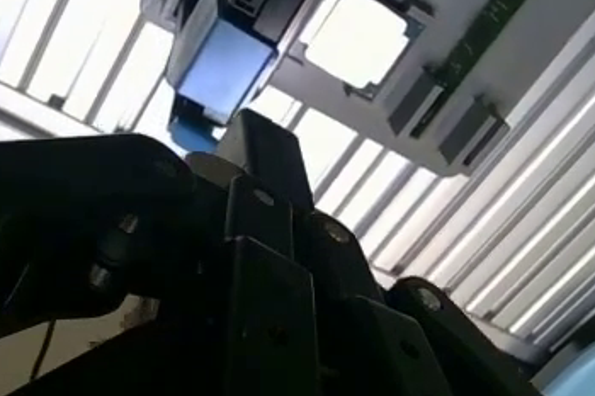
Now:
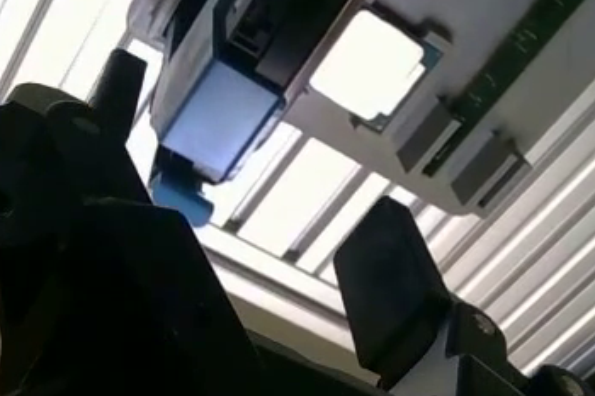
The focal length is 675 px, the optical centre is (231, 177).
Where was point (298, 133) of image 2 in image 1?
[298, 104]
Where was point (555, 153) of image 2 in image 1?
[534, 116]
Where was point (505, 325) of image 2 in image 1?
[496, 280]
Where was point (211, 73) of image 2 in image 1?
[216, 31]
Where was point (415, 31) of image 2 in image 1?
[399, 6]
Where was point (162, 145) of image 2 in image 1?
[178, 93]
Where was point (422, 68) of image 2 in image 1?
[406, 40]
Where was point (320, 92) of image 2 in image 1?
[315, 64]
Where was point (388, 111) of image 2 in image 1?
[377, 80]
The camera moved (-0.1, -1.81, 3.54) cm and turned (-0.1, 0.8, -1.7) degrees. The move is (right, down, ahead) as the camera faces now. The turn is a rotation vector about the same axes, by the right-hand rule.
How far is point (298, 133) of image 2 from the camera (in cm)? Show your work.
Same point in image 1: (298, 104)
Lens distortion: small
Without the rotation = (298, 104) rotated by (0.1, -0.8, 1.7) degrees = (291, 105)
Parallax in y = 105 - 133 = -28 px
Pixels from centre = 105 - 177 = -72 px
Depth = (focal length * move down - pixels from centre * move ahead) / parallax = (675 * (-1.81) - (-72) * 3.54) / (-28) = (-1221.75 - (-254.88)) / (-28) = -966.87 / (-28) = 34.5 cm
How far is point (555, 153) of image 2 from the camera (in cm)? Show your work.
Same point in image 1: (534, 116)
Lens distortion: small
Without the rotation = (534, 116) rotated by (0.1, -0.8, 1.7) degrees = (524, 124)
Parallax in x = 524 - 555 = -31 px
Pixels from centre = 524 - 231 = 293 px
Depth = (focal length * move right - pixels from centre * move ahead) / parallax = (675 * (-0.1) - 293 * 3.54) / (-31) = (-67.5 - 1037.22) / (-31) = -1104.72 / (-31) = 35.6 cm
